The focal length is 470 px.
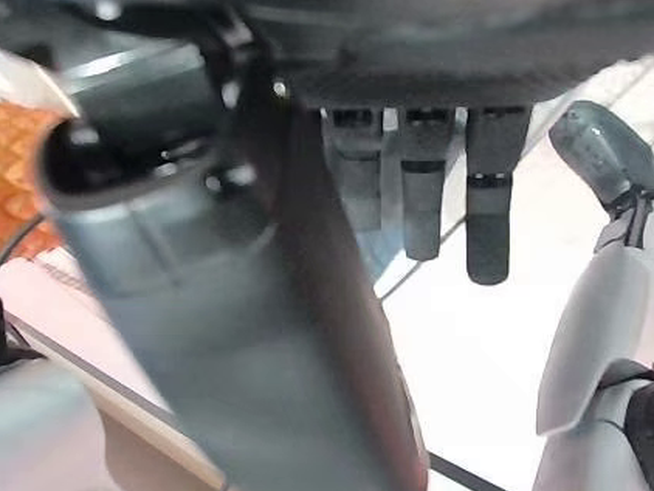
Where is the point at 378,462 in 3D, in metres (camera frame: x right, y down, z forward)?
(0.008, 0.032, 0.068)

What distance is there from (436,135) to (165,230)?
0.314 ft

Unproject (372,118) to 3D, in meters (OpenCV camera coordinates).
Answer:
(0.012, -0.034, 0.123)

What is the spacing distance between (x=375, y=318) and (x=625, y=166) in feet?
1.783

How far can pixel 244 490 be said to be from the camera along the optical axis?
0.237ft

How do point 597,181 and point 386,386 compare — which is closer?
point 386,386

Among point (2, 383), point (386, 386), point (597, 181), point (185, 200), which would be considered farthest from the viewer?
point (597, 181)

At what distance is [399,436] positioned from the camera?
70 mm

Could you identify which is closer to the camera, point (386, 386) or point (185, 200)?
point (185, 200)

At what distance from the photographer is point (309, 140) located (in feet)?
0.203

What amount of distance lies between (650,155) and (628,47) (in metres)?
0.559

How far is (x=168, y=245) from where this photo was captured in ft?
0.156

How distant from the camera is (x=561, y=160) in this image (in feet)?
1.775

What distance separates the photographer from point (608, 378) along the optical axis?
25.2 centimetres

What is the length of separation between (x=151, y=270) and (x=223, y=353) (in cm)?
1.3

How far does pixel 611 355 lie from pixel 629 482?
76 mm

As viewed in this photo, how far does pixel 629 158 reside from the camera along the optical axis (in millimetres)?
492

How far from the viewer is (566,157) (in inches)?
21.04

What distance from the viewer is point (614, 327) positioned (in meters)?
0.276

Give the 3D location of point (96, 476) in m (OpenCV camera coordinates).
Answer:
(-0.104, 0.105, 0.228)

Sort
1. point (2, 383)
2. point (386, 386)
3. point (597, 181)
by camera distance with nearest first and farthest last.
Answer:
point (386, 386) < point (2, 383) < point (597, 181)

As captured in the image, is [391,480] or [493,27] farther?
[391,480]

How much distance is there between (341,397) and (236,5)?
47mm
